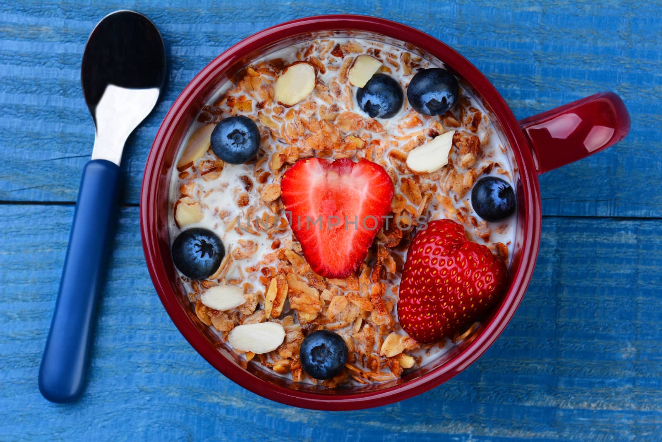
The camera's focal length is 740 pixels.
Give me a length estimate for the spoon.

140 mm

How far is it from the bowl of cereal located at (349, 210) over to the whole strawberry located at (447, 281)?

38 mm

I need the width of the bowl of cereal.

126 mm

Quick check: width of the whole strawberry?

34 mm

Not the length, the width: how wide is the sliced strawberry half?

37 mm

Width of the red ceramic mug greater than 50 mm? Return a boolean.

true

